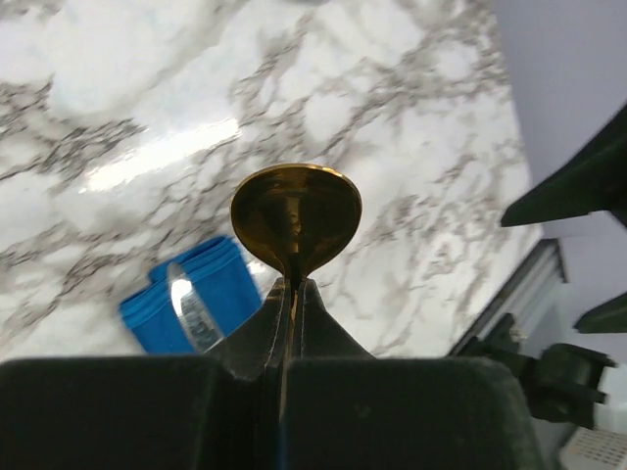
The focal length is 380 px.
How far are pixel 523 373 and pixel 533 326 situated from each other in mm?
206

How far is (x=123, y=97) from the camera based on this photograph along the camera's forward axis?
0.26 meters

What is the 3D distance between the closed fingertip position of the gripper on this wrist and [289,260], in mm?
20

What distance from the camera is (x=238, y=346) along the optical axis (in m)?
0.08

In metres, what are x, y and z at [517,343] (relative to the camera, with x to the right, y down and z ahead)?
(0.319, 0.164, 0.601)

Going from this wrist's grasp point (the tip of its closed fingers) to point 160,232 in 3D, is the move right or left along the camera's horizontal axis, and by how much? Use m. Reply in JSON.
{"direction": "left", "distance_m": 0.105}

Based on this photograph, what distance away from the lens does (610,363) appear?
0.43m

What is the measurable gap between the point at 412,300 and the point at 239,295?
23.4 centimetres

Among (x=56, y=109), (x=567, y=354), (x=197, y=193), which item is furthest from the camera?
(x=567, y=354)

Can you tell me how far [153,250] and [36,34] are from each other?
0.484 ft

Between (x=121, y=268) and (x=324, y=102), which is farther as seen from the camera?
(x=324, y=102)

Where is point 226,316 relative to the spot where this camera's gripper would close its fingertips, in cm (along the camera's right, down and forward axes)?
(-6.2, 4.0, 14.4)

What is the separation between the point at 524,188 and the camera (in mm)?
632

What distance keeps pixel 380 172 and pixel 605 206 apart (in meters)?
0.22

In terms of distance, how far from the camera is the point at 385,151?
1.378ft

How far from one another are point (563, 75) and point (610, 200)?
17.55 inches

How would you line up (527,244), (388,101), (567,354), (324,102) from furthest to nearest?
1. (527,244)
2. (567,354)
3. (388,101)
4. (324,102)

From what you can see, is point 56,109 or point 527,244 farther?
point 527,244

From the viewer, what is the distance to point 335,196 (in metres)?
0.12

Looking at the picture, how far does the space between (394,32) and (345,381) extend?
47.4 centimetres

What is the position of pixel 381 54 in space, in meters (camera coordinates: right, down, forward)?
(0.071, -0.202, 0.416)

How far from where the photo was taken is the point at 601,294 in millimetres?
688

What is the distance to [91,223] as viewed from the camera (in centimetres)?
24.8

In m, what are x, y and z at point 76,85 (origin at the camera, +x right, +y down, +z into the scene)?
(-0.152, -0.098, 0.242)

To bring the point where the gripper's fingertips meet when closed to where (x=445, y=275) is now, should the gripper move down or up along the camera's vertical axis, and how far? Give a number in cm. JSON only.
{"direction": "down", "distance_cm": 2.7}

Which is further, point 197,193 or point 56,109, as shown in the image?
point 197,193

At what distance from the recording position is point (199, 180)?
292 millimetres
